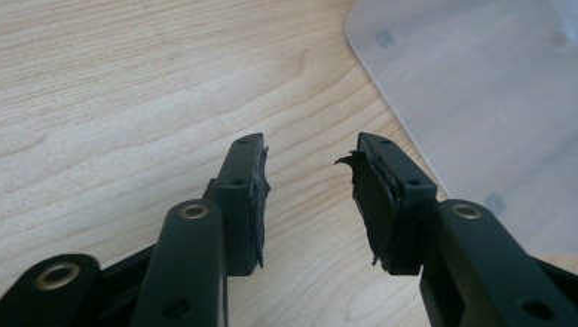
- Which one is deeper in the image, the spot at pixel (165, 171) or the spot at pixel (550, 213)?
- The spot at pixel (550, 213).
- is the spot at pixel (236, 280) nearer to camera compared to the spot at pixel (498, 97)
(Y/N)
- Y.
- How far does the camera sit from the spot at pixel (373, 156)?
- 9.6 cm.
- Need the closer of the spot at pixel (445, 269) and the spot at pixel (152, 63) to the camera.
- The spot at pixel (445, 269).
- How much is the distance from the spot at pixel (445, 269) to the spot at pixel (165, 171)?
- 11.6 cm.
